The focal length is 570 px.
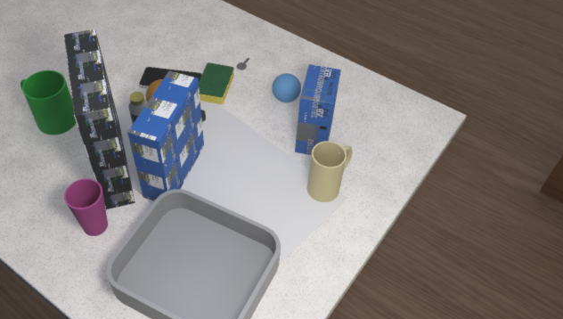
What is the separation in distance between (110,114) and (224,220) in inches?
11.86

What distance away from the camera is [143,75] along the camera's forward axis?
134.5cm

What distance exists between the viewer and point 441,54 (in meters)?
2.56

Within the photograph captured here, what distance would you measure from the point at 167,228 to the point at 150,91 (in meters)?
0.32

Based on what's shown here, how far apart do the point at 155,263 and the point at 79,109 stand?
1.044 ft

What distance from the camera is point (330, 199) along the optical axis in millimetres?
1147

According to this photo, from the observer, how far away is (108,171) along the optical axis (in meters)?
1.03

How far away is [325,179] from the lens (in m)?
1.09

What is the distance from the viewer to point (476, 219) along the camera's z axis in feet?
6.65

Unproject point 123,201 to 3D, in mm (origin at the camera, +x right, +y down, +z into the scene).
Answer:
(-311, 83, 1113)

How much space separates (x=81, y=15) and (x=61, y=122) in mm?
416

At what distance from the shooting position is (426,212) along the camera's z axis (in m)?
2.03

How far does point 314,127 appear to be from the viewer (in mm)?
1158

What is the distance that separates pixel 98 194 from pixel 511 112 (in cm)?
183.6

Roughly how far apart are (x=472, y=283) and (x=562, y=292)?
0.28m

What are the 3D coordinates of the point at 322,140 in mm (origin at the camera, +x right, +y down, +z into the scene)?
(83, -39, 1182)

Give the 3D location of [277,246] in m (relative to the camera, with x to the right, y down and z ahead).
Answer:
(-0.007, 0.154, 1.020)

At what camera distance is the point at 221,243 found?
107.9 centimetres
